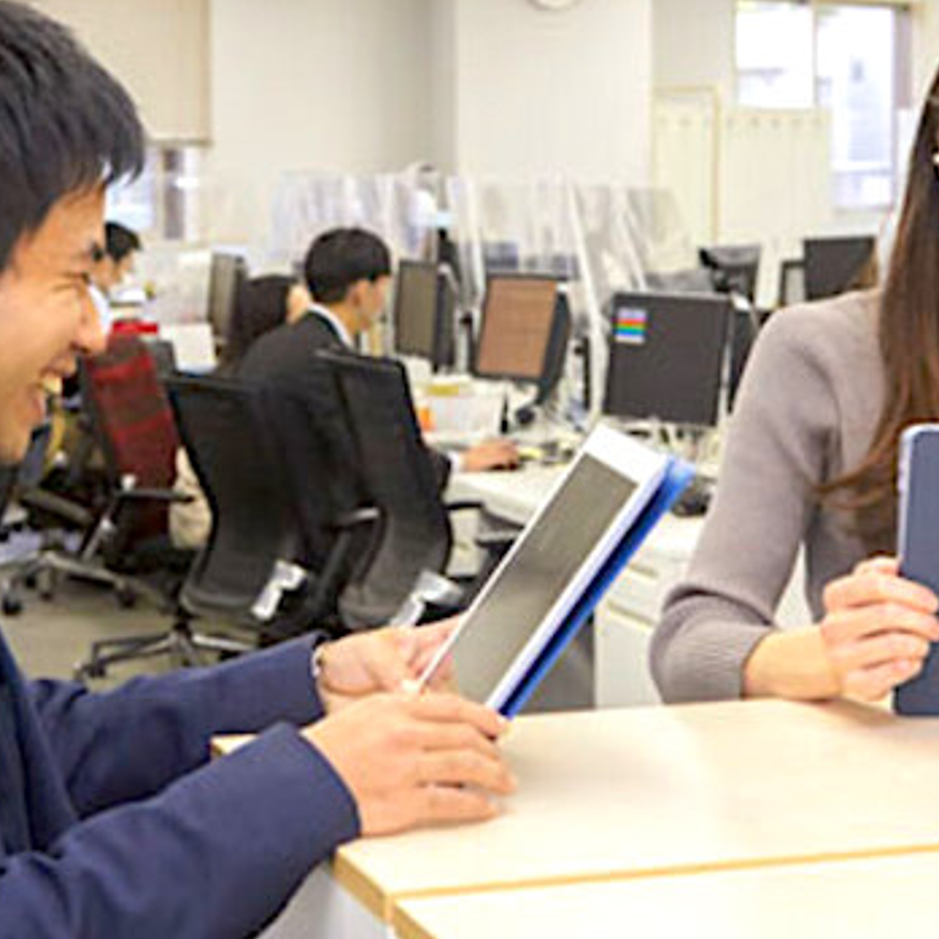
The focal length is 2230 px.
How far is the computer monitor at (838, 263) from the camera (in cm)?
890.6
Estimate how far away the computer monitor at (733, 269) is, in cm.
881.2
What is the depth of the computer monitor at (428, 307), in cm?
745.5
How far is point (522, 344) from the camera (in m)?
6.629
